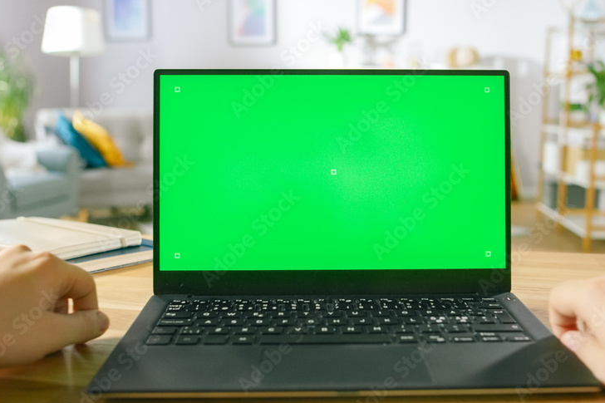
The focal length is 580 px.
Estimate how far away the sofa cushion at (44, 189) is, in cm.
326.8
